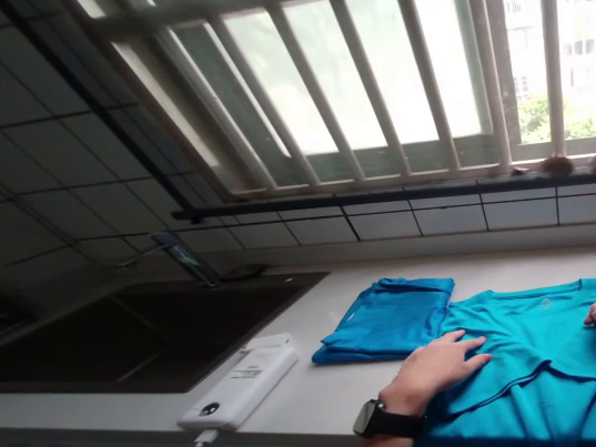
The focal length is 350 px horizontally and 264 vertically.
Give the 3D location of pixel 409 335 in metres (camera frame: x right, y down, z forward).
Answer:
(0.126, 0.201, 0.485)

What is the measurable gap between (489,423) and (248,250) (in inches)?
33.60

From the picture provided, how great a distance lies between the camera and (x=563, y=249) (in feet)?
2.164

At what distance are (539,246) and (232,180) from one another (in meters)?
0.667

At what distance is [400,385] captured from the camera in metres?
0.312

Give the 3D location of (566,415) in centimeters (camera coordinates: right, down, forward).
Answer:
(22.0, 23.6, 23.2)

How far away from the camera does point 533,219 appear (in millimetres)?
625

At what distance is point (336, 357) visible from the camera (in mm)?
497

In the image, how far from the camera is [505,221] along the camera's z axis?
26.02 inches

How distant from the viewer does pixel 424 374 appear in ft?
1.029

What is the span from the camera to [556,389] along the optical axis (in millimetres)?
269

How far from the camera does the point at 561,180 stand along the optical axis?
55.7cm

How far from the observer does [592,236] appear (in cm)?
58.6

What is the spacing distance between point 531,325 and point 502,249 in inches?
14.79

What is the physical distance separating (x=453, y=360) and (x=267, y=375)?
0.271m

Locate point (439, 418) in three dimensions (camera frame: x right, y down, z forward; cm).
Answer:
(11.3, 26.1, 31.2)
